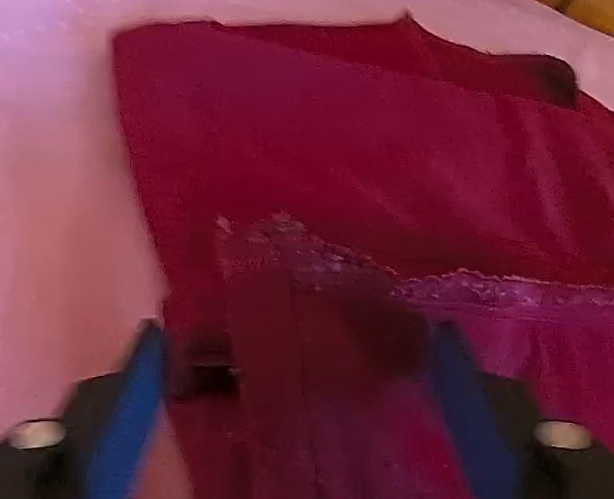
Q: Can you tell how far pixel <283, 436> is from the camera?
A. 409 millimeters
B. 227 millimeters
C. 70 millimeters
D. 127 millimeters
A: D
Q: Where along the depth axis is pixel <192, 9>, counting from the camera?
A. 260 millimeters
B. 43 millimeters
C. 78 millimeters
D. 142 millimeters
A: A
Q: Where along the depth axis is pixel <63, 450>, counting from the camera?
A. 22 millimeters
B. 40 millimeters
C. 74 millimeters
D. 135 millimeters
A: C
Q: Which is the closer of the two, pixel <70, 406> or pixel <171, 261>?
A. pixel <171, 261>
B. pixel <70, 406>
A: B
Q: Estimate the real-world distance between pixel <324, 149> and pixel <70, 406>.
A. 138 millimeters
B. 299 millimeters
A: A
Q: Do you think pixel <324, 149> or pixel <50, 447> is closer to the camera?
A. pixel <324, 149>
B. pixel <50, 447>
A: B
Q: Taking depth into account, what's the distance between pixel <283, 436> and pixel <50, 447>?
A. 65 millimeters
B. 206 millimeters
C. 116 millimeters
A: A
